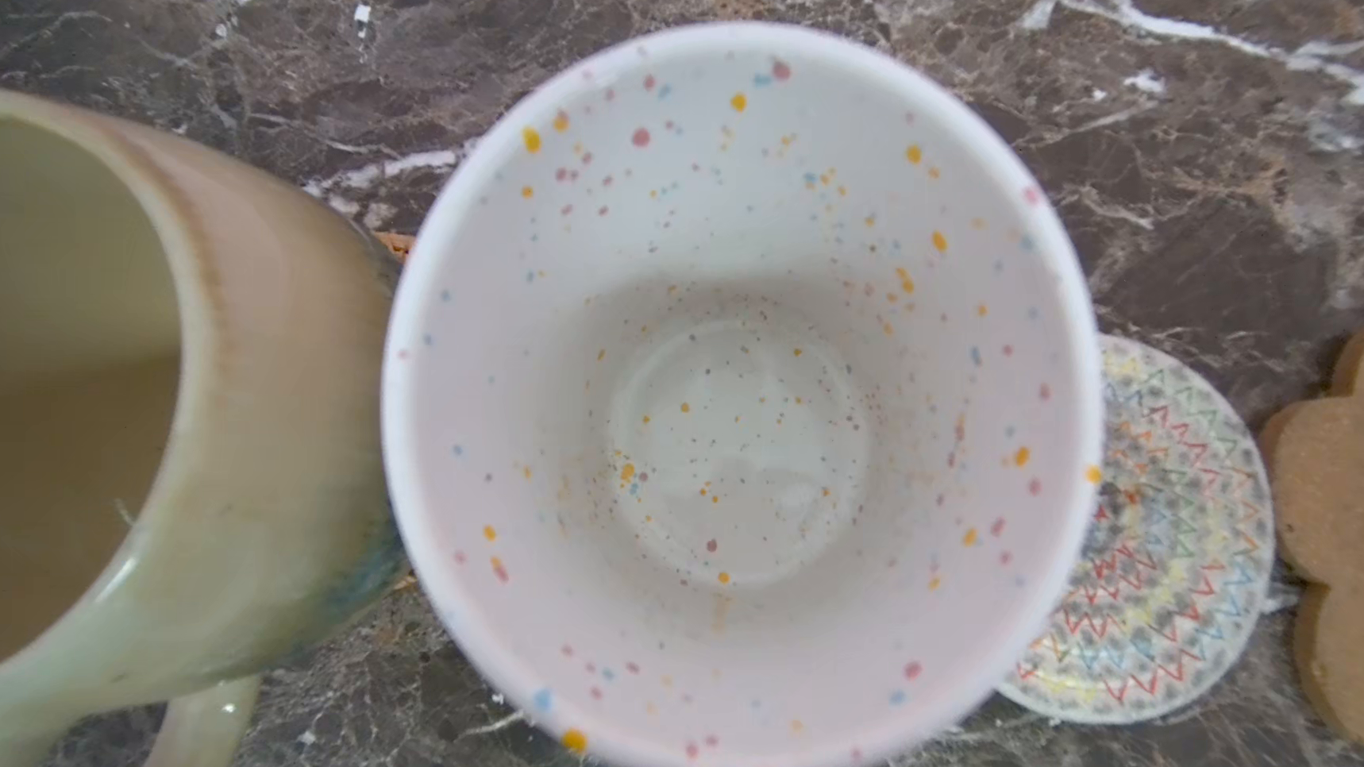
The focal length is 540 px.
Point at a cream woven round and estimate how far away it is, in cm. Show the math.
Location: (1169, 532)
Edge pixels: (1113, 723), (1212, 387)
Size in pixels = sqrt((1212 - 1113)**2 + (723 - 387)**2) = 350 px
Actual size ~ 9.6 cm
Distance from the camera = focal length * actual size / size in pixels = 540 * 9.6 / 350 = 14.8 cm
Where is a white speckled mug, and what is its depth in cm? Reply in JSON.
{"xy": [741, 399], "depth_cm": 14.3}
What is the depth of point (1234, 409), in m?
0.167
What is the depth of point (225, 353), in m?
0.077
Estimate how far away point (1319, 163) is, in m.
0.175
